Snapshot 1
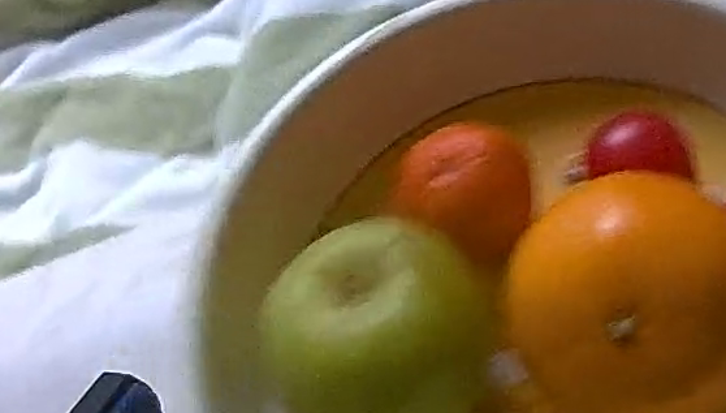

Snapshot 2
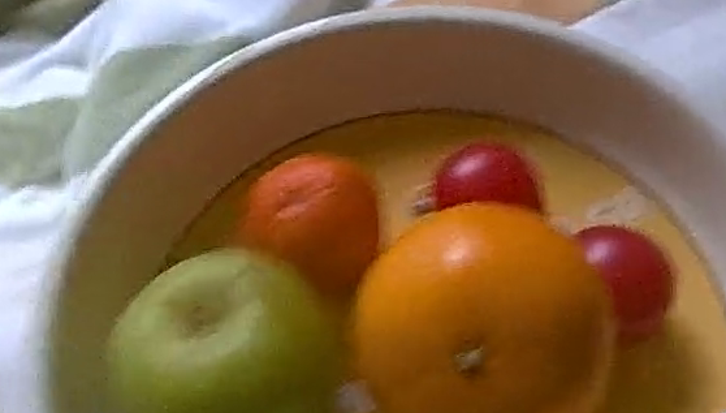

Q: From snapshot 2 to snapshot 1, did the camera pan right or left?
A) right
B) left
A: B
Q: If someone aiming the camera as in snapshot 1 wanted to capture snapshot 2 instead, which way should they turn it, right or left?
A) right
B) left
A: A
